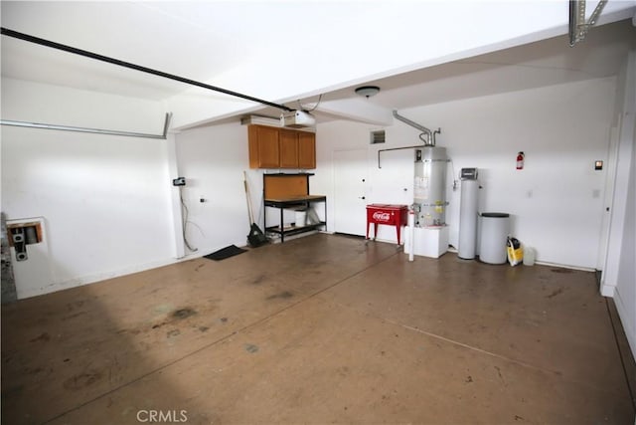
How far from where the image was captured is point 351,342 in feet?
8.30

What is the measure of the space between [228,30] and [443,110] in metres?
4.01

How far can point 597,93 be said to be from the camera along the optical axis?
3.88m

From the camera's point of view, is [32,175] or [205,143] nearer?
[32,175]

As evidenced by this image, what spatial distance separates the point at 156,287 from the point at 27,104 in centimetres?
270

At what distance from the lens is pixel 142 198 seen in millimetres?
4543

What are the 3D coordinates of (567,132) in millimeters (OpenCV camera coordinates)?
(3561, -1133, 4121)

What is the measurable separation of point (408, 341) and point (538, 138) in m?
3.80

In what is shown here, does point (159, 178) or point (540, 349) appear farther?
point (159, 178)

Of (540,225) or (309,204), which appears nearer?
(540,225)

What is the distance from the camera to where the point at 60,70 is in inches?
123

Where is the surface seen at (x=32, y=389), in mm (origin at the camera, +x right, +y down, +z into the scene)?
(-2035, 1260, 2061)

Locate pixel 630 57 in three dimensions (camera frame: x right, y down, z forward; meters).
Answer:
(3.16, -1.57, 2.93)

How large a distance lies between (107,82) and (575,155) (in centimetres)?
630

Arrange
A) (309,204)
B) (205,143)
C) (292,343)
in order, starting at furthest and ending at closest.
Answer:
(309,204) > (205,143) > (292,343)

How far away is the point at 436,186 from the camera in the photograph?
496 centimetres

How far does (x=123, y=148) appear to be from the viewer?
14.1 feet

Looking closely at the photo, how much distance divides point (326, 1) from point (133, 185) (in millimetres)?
3896

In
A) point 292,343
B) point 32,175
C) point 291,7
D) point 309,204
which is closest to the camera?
point 291,7

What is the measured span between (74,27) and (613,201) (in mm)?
5458

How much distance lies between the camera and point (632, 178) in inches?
114

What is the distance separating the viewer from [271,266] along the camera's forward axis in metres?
4.67

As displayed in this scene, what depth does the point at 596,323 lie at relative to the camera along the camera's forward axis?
2752 mm
